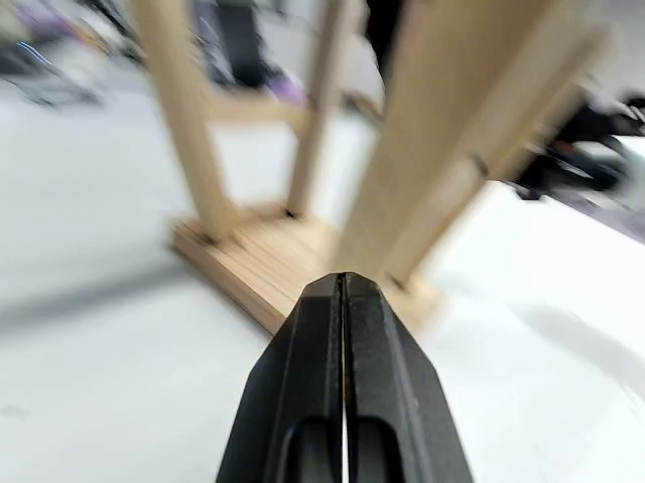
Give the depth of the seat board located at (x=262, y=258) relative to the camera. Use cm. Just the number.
25.3

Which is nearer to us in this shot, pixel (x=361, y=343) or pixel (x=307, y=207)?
pixel (x=361, y=343)

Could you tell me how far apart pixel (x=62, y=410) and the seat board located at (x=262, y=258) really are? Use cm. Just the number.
14.9

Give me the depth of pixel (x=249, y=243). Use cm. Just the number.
26.6

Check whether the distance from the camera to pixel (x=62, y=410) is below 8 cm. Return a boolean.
False

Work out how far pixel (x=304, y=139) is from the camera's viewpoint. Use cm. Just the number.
26.1

